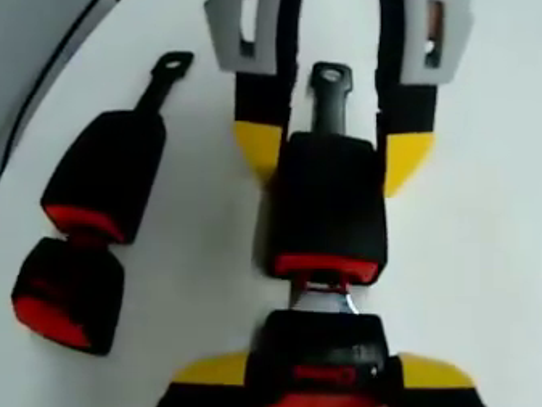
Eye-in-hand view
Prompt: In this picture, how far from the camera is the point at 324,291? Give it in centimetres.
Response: 14.4 cm

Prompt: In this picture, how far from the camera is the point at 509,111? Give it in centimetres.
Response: 21.9 cm

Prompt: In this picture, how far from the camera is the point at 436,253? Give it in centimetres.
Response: 16.0 cm

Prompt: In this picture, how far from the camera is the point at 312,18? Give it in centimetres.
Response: 27.1 cm

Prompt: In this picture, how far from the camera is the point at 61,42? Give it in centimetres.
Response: 25.3 cm

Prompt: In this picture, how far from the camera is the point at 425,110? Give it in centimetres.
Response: 12.2 cm

